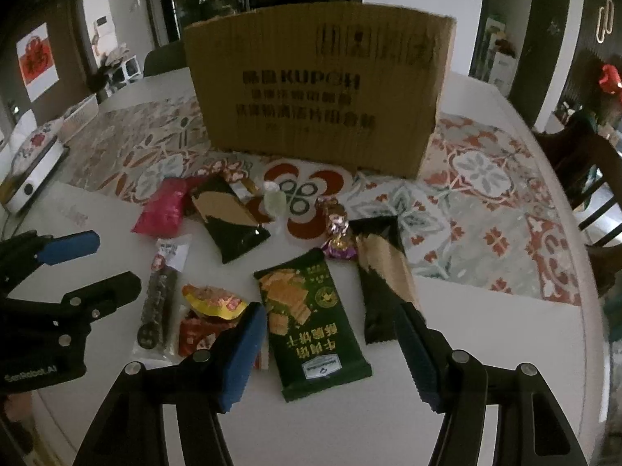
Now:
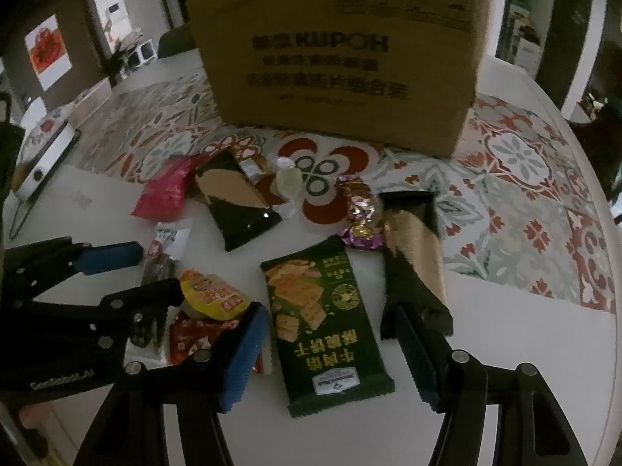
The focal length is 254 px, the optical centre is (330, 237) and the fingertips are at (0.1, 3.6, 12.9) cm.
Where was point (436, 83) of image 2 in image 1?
[400, 115]
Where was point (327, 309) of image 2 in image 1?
[311, 308]
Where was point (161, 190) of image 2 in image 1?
[161, 210]
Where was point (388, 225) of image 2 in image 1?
[360, 242]
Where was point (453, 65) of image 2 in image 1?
[415, 100]
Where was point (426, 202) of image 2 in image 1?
[392, 224]
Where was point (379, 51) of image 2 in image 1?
[352, 87]
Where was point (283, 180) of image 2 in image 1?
[269, 202]
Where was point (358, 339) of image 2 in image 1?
[338, 331]
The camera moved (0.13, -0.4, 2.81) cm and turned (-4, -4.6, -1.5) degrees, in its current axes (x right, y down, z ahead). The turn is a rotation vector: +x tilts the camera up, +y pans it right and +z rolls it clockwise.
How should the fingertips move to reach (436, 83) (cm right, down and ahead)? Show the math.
In image 1: (400, 115)
Lens distortion: too large to triangulate
Estimated depth: about 13.0 cm
Right of the camera: about 6.7 cm
Down from the camera: about -9.9 cm
Offset = (right, down, depth) - fingertips = (6.7, -9.9, 13.0) - (0.1, 3.6, 12.9) = (6.6, -13.5, 0.1) cm
Would closing now pinch that exact spot? no
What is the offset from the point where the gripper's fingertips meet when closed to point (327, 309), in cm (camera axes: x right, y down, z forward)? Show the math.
In image 1: (311, 308)
Lens distortion: small
Corrected for the turn = (311, 308) rotated by (4, 4.6, 1.5) degrees = (330, 289)
Shift in y = 289 - 309 = -20 px
Pixels from centre = 289 - 237 = 52 px
Depth = (focal length * move down - pixels from centre * move ahead) / shift = (254 * (-0.4) - 52 * 2.81) / (-20) = (-101.6 - 146.12) / (-20) = -247.72 / (-20) = 12.4 cm
Right of the camera = (x - centre x) * depth / focal length = (327 - 330) * 12.4 / 254 = -0.1 cm
Down from the camera = (y - centre y) * depth / focal length = (309 - 237) * 12.4 / 254 = 3.5 cm
Offset = (right, down, depth) - fingertips = (-0.1, 3.5, 12.4) - (0.1, 3.6, 12.9) = (-0.2, -0.1, -0.5) cm
Would closing now pinch that exact spot? yes
